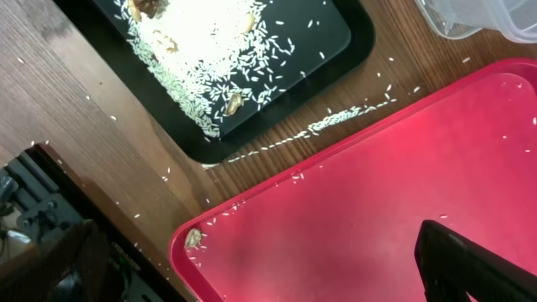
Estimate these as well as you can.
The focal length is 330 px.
The red tray near 466,162 is positioned to the gripper's right.
In the gripper's forward direction, the gap from the tips to the red tray near 466,162 measures 194mm.
For the tool tip to get to the black tray near 344,40, move it 73mm right, 12mm up and 217mm forward.
